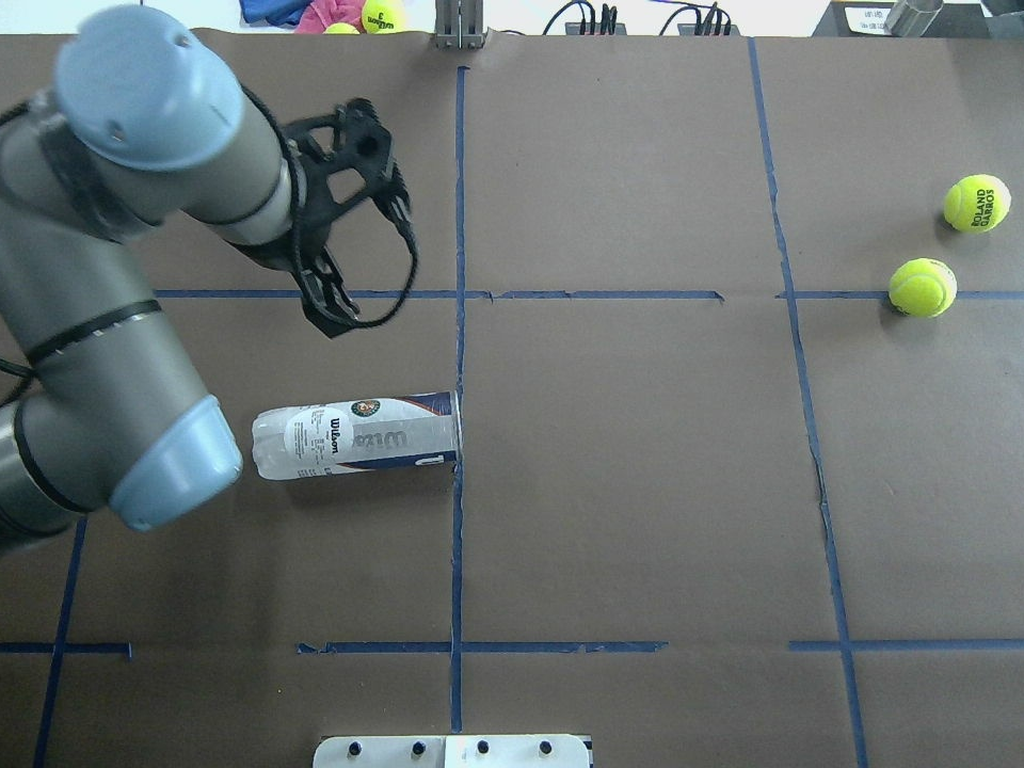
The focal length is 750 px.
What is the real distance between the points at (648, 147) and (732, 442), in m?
0.405
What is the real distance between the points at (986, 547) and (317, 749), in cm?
72.1
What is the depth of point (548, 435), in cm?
83.4
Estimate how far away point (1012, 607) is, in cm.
77.6
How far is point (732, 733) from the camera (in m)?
0.732
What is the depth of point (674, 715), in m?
0.735
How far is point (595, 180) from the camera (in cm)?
95.6
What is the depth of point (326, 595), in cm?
77.1
